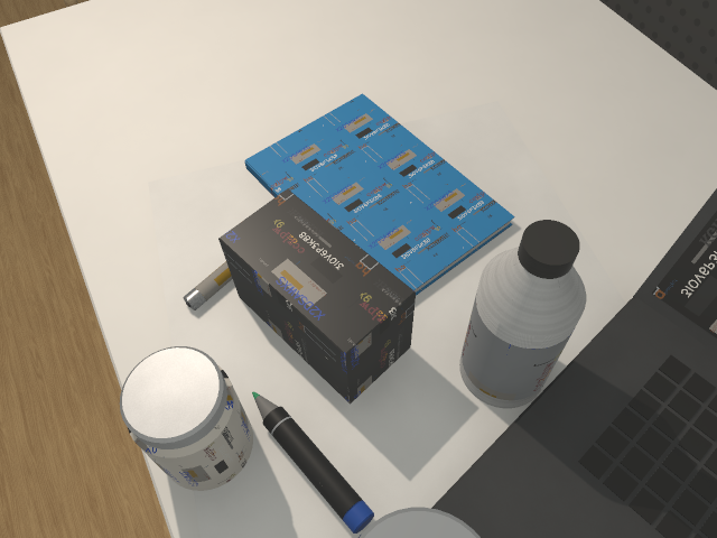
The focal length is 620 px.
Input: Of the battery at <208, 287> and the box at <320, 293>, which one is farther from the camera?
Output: The battery.
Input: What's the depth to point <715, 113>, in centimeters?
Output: Approx. 60.6 cm.
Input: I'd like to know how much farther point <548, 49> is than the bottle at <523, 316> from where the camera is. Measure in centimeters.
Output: Approx. 31.8 cm.
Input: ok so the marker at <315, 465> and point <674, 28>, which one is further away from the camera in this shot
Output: Point <674, 28>.
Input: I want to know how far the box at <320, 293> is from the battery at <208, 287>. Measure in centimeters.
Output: Approx. 12.6 cm.
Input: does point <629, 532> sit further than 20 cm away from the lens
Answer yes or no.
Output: Yes.
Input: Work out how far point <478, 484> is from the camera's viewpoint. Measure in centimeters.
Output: Approx. 40.2 cm.
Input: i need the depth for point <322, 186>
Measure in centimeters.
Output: Approx. 54.9 cm.
